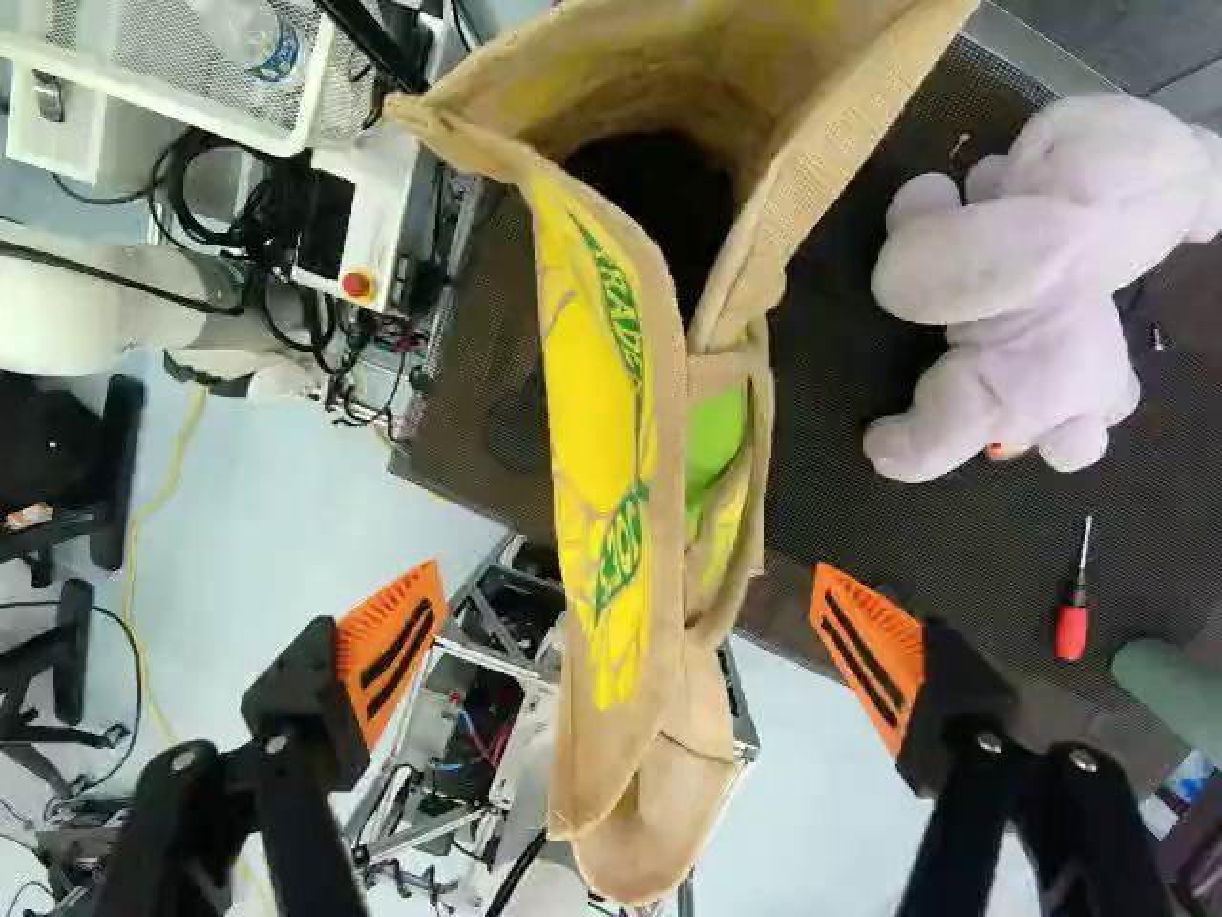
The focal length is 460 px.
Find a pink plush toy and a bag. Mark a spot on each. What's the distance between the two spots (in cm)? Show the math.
Pink plush toy: pixel (1104, 182), depth ~ 26.1 cm
Bag: pixel (787, 90), depth ~ 26.3 cm
Gap in the image plane ~ 19.8 cm
Depth gap = 26.3 - 26.1 = 0.2 cm
Distance = sqrt(gap in the image plane**2 + depth gap**2) = sqrt(19.8**2 + 0.2**2) = 19.8 cm
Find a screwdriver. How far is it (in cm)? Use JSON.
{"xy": [1072, 616], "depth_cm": 51.1}
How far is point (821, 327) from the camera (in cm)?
46.3
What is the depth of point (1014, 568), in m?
0.52
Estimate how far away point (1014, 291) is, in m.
0.31
